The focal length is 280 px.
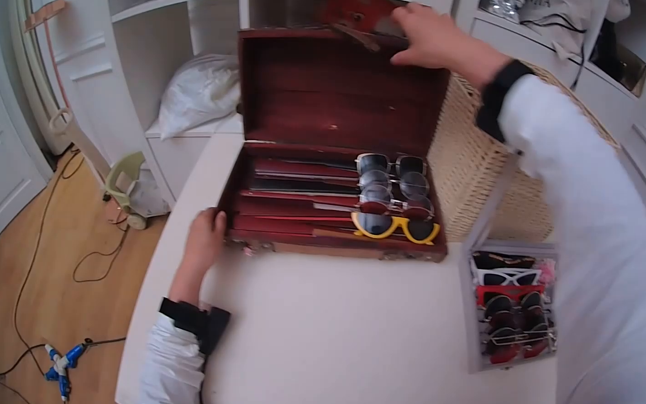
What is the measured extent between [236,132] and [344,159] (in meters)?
0.301

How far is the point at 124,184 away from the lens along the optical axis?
1137mm

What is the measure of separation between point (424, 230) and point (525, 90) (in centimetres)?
29.8

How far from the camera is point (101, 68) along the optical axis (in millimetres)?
467

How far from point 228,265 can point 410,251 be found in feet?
0.910

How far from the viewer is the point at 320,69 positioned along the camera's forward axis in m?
0.548

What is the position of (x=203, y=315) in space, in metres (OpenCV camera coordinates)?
(-0.159, 0.148, 0.323)

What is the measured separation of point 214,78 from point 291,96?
0.836ft

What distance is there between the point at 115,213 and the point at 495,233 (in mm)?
1790

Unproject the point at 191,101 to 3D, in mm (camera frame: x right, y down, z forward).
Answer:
(-336, -253, 622)

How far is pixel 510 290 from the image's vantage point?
364mm

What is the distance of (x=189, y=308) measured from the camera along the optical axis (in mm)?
309

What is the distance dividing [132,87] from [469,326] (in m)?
1.102

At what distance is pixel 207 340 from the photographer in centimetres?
32.5

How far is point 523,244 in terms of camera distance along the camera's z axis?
1.325 ft

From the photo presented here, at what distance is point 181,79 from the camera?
2.110ft

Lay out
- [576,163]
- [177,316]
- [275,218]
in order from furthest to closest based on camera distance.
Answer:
[275,218]
[177,316]
[576,163]

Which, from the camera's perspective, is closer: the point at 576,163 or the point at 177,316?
the point at 576,163

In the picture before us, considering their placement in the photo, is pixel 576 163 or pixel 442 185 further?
pixel 442 185

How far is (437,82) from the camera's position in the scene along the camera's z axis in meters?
0.558

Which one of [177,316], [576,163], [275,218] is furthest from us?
[275,218]

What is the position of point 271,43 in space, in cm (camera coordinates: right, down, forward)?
(-11.7, -34.0, 52.7)
